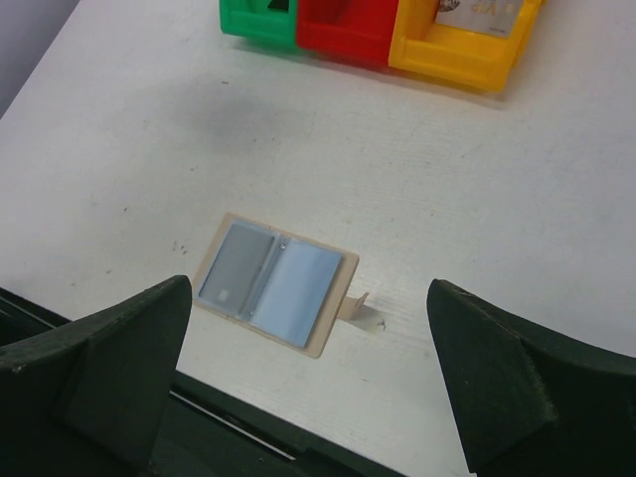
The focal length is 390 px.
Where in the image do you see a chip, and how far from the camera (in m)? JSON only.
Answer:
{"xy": [234, 269], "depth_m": 0.407}

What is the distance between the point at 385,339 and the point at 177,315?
245 mm

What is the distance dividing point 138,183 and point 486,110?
41.5 cm

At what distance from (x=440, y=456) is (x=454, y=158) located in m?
0.267

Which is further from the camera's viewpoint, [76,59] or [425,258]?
[76,59]

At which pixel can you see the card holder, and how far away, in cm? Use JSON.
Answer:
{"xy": [273, 283], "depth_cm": 38.8}

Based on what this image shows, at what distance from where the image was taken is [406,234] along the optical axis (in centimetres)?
37.4

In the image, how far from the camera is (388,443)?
0.314m

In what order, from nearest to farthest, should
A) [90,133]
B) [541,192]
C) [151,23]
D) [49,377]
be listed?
[49,377] < [541,192] < [90,133] < [151,23]

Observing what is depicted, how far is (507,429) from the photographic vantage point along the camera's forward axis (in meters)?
0.089

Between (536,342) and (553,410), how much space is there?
1.6 centimetres

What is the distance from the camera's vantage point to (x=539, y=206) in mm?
350

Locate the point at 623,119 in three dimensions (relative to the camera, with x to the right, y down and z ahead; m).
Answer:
(0.285, -0.109, 0.358)

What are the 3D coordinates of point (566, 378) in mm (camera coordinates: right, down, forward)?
(44, 25, 69)

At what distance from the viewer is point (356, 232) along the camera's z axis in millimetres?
389

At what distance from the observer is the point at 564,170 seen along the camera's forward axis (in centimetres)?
35.5

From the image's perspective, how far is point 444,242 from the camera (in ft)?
1.183

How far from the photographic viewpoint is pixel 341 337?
0.356 metres

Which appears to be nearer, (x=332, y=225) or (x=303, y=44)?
(x=332, y=225)
